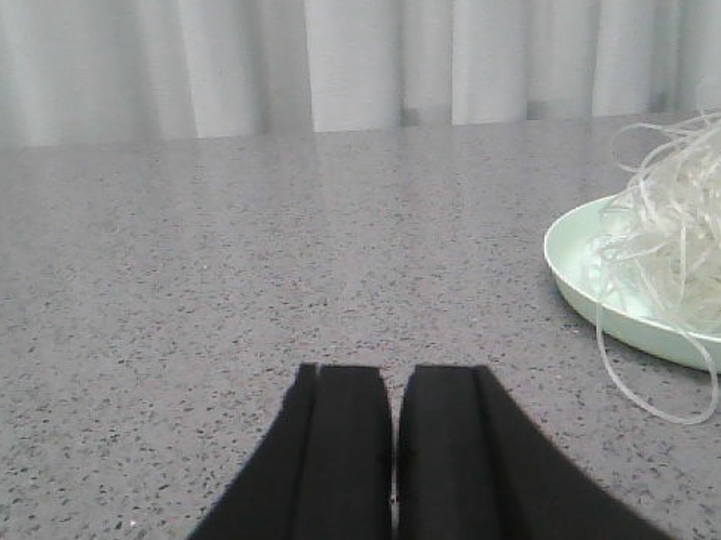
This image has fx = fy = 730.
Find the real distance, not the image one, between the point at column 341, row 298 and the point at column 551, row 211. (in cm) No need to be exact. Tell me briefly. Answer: approx 17 centimeters
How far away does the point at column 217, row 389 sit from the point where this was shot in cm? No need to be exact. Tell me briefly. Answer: 30 centimeters or so.
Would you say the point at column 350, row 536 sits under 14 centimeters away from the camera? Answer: yes
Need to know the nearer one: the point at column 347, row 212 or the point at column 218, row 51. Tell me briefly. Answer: the point at column 347, row 212
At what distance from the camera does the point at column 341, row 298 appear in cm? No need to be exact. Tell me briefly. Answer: Approximately 37 centimeters.
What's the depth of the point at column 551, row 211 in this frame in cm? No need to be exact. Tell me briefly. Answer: Maybe 46 centimeters.
